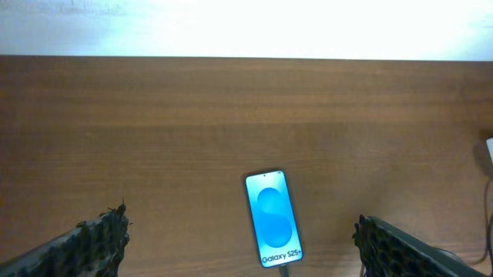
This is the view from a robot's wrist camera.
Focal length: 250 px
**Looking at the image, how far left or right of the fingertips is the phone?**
Right 1.7 inches.

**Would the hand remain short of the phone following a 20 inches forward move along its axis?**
No.

